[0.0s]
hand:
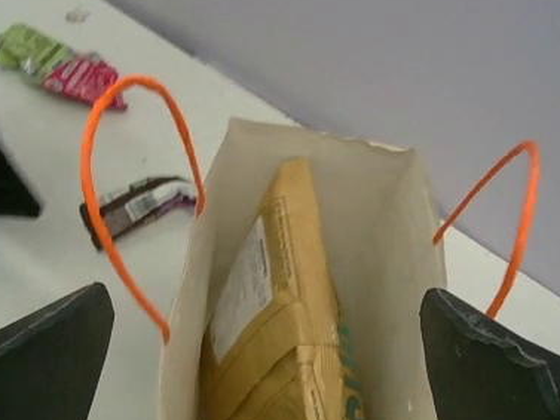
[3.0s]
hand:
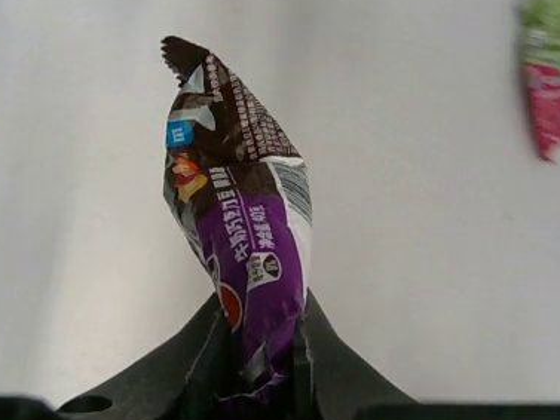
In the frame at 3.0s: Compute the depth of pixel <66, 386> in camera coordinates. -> 0.377 m.
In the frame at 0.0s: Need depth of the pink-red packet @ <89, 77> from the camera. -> 0.690 m.
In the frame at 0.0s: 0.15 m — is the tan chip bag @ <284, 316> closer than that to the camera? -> No.
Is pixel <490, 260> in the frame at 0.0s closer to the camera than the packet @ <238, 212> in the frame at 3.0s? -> No.
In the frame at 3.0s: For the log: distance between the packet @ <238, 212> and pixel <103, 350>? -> 0.301 m.
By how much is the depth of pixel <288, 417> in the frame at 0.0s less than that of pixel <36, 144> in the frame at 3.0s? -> 0.088 m.
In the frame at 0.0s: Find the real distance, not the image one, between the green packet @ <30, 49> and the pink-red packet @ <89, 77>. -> 0.086 m.
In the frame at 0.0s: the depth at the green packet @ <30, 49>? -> 0.706 m.
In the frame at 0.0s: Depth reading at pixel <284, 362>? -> 0.311 m.
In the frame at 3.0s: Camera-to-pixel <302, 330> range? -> 0.109 m.
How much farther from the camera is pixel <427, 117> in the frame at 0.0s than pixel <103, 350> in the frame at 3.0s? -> 0.217 m.
